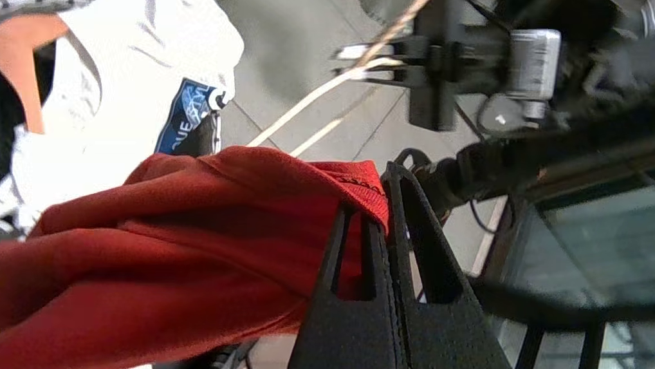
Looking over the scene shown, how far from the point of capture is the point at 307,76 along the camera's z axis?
1.316m

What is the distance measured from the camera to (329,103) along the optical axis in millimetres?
1332

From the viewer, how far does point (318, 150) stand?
1252 millimetres

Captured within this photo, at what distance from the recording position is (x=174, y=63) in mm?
640

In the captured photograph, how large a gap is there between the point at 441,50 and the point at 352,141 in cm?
100.7

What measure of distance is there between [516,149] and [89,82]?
23.83 inches

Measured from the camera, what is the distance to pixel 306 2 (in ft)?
4.613

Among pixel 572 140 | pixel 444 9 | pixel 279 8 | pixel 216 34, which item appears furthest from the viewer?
pixel 279 8

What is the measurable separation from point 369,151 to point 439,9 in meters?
1.047

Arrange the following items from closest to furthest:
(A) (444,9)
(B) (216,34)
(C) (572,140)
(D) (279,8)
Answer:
(A) (444,9), (C) (572,140), (B) (216,34), (D) (279,8)

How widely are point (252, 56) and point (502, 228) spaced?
119.2 centimetres

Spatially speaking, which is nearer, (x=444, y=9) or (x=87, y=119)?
(x=444, y=9)

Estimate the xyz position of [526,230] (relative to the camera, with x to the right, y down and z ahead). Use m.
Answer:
(0.830, 0.193, 1.705)

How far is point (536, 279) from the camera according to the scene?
1.584 meters

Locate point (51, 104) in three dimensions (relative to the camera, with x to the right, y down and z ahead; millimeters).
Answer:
(-384, -112, 592)

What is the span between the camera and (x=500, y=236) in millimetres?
1677

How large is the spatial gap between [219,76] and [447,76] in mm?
432

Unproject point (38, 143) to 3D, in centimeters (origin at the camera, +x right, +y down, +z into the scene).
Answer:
(-38.6, -5.5, 57.0)

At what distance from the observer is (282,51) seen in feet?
4.222

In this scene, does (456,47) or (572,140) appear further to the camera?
(572,140)

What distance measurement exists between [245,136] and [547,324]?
3.044 ft

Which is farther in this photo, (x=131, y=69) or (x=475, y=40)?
(x=131, y=69)

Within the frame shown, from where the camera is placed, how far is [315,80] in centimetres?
132.9
